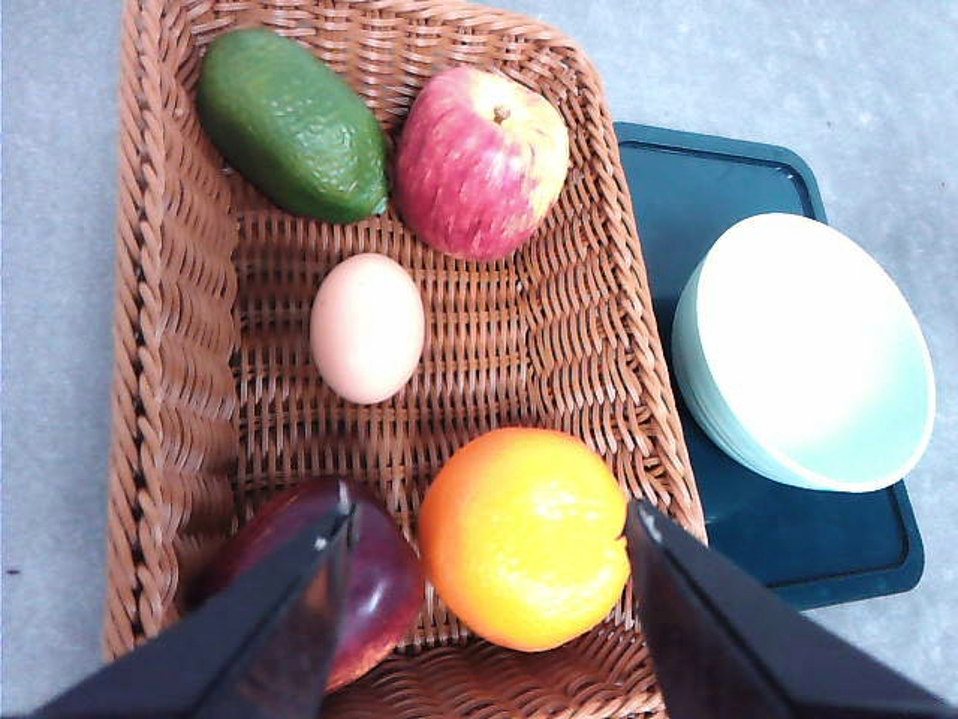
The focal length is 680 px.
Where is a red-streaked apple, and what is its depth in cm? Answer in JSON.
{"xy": [484, 143], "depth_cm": 25.8}
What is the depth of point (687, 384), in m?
0.31
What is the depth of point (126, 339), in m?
0.20
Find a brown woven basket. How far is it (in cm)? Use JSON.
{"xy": [544, 340], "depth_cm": 31.3}
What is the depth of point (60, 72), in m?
0.29
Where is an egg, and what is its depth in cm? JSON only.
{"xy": [367, 322], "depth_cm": 25.0}
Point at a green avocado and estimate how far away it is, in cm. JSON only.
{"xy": [280, 116], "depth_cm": 25.2}
